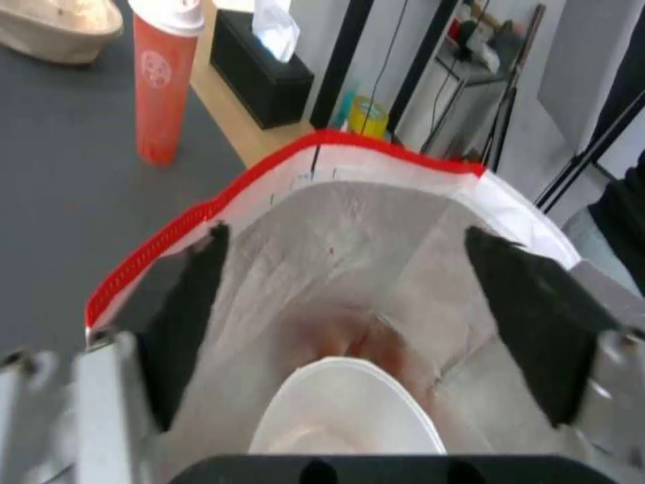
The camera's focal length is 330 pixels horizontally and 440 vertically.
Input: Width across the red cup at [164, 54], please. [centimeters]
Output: 7.0 centimeters
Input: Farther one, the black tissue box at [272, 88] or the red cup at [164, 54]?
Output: the black tissue box
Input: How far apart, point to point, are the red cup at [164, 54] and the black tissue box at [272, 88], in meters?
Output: 0.259 meters
